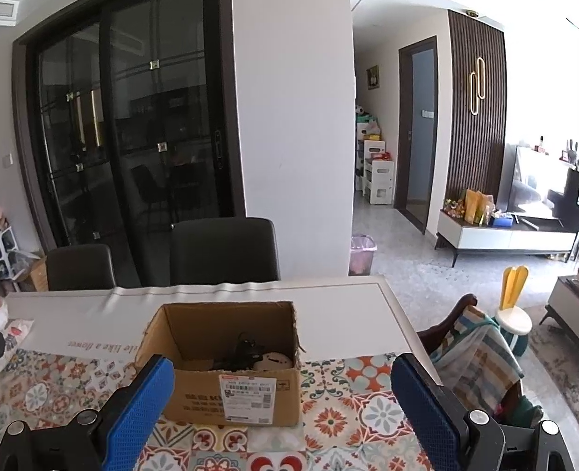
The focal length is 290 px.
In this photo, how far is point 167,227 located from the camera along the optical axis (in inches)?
67.14

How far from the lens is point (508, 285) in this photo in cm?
125.7

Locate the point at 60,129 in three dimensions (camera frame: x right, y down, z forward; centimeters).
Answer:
(-150.8, -78.6, 138.9)

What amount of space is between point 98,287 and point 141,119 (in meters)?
1.08

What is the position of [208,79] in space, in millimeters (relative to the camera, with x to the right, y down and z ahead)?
(-419, -850, 1339)

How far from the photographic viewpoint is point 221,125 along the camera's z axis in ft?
4.74

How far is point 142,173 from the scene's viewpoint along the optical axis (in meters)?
1.55

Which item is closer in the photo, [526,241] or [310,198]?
[310,198]

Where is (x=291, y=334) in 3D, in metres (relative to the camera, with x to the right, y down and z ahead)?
(0.005, 0.171, 0.481)

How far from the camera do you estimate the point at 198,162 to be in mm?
1559

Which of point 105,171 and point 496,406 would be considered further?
point 105,171

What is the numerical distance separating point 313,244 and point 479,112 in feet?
6.67

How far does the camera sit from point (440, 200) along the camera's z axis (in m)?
2.47

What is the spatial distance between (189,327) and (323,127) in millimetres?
1251

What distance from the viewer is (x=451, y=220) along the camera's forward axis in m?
2.24

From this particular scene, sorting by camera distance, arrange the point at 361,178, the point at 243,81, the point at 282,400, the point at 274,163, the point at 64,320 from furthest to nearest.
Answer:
the point at 361,178 → the point at 274,163 → the point at 243,81 → the point at 64,320 → the point at 282,400

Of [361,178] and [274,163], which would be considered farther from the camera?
[361,178]

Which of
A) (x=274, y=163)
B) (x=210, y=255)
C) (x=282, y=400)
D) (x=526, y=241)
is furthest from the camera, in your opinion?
(x=526, y=241)

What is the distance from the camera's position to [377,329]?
599 mm

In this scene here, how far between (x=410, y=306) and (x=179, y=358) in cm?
168.5

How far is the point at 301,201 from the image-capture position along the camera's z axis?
1.58m

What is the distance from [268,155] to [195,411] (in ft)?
4.26

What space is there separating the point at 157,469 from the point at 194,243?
0.73 metres
